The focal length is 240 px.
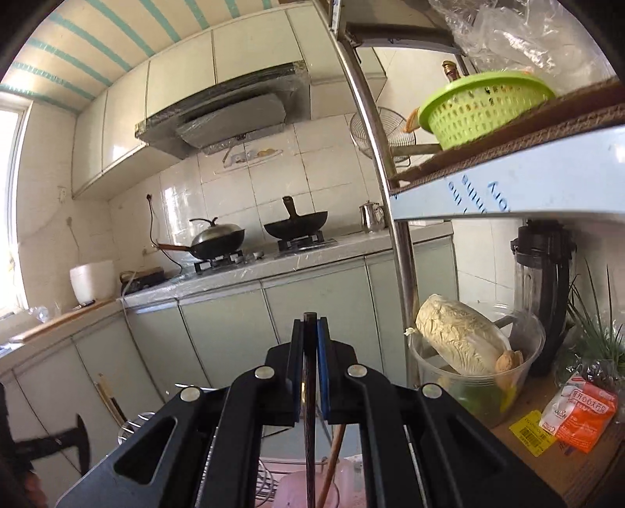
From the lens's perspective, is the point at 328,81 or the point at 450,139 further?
the point at 328,81

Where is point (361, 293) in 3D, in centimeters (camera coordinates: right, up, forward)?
(18.7, -10.3, 88.4)

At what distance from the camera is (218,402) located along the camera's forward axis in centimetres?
7.0

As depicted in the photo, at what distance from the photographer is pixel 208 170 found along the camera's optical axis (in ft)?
4.457

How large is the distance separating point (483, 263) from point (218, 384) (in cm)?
119.6

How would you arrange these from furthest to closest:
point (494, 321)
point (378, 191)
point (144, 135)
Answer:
1. point (378, 191)
2. point (144, 135)
3. point (494, 321)

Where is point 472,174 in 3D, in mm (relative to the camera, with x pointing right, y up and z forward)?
(128, 73, 150)

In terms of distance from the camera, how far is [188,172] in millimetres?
1358

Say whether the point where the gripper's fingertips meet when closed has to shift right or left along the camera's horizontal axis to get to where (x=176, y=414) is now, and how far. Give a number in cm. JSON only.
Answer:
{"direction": "left", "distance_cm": 4.2}

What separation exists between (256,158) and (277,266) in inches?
33.17

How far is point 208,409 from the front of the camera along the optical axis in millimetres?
66

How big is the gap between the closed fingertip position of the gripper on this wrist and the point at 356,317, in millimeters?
804

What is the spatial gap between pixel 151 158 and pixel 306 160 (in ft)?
3.157

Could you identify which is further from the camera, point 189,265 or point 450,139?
point 189,265

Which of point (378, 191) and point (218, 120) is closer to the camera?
point (218, 120)

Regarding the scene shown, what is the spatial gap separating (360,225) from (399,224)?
103.3 centimetres

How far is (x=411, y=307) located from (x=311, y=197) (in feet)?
3.614

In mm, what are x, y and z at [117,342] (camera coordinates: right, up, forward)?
(-914, -358, 822)

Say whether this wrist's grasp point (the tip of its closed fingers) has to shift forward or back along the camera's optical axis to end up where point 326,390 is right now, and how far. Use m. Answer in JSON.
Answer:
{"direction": "back", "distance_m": 0.054}

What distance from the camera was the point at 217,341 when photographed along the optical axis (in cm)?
92.7

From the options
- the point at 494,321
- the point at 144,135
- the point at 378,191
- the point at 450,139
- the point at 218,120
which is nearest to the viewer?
the point at 450,139

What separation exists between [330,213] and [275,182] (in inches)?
14.87

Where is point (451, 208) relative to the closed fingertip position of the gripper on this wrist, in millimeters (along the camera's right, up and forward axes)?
(133, 92, 70)

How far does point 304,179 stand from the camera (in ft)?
4.479

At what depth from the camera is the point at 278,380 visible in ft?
0.262

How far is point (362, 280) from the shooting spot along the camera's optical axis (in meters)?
0.876

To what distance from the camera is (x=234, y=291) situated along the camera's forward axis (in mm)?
891
